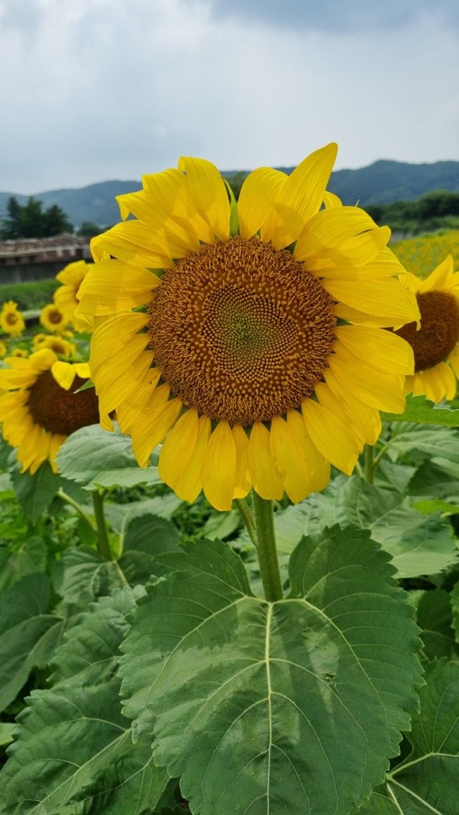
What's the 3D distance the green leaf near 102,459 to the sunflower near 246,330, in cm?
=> approx. 15.2 centimeters
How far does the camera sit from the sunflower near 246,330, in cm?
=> approx. 42.6 centimeters
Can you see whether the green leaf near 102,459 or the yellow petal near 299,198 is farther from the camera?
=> the green leaf
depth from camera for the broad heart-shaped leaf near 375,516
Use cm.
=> approx. 59.7 centimeters
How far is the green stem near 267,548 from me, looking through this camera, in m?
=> approx. 0.476 meters
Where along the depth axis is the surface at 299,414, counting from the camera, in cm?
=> approx. 43.7 centimeters
